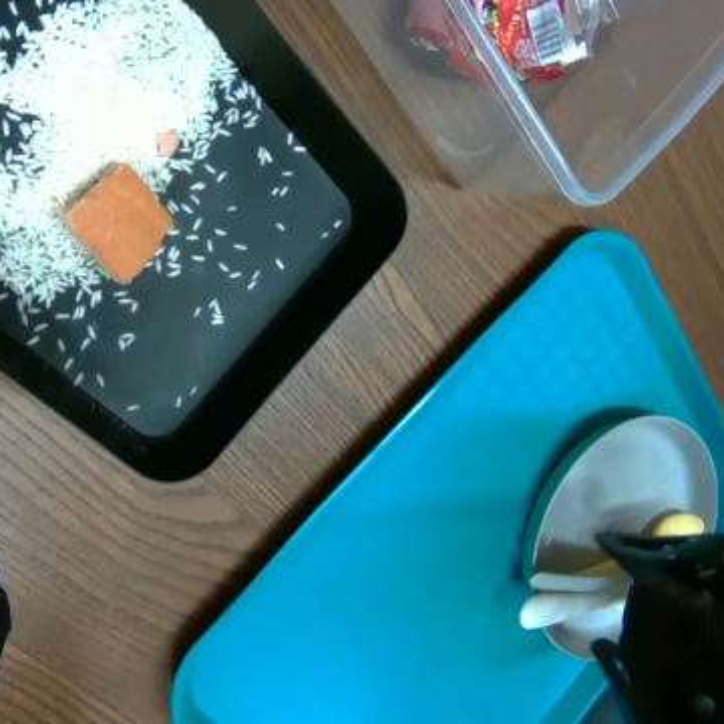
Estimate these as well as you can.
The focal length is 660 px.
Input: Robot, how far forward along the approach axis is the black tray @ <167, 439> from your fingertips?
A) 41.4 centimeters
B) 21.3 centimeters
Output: B
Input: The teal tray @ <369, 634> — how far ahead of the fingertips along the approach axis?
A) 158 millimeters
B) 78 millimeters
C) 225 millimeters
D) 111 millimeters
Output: C
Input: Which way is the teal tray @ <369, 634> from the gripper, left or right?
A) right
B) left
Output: A
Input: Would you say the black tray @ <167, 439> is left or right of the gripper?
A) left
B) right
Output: A
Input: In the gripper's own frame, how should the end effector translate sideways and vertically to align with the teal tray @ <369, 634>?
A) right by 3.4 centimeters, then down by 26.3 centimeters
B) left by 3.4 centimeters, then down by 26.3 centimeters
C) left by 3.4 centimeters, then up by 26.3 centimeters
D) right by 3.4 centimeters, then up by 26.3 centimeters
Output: A
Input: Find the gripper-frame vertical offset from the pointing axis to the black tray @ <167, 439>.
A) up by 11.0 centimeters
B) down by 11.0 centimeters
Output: B
